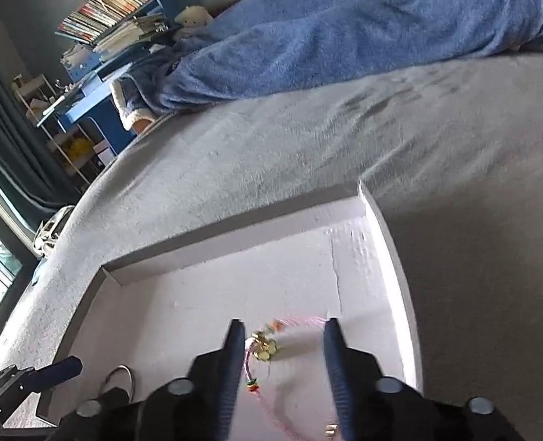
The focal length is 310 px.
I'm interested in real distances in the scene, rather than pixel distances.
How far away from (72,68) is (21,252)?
121.4cm

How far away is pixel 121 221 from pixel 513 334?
52.4 centimetres

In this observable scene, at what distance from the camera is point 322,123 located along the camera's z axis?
0.443 meters

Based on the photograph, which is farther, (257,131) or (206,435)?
(257,131)

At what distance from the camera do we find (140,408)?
65 mm

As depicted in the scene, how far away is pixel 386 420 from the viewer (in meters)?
0.063

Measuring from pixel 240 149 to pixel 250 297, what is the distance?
30.4cm

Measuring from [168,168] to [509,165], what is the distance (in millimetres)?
543

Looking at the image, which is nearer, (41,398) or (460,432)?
(460,432)

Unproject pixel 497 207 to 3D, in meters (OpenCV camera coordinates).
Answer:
(0.181, -0.016, 0.200)

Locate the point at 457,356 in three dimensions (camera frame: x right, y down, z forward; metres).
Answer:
(0.102, 0.072, 0.135)

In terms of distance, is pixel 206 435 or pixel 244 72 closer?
pixel 206 435

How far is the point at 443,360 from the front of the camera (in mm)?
137

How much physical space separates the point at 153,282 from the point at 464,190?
313 millimetres

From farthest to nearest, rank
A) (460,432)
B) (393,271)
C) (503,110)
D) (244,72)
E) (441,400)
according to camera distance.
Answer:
1. (244,72)
2. (503,110)
3. (393,271)
4. (441,400)
5. (460,432)

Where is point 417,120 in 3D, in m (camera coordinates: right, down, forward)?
(0.187, -0.135, 0.354)

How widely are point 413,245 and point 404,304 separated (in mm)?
86

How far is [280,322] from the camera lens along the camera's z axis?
202 mm

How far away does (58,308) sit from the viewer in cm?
34.8

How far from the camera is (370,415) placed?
2.54 inches

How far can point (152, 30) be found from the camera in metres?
1.014

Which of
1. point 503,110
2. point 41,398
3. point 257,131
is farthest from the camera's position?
point 257,131

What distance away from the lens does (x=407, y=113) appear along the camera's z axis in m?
0.376
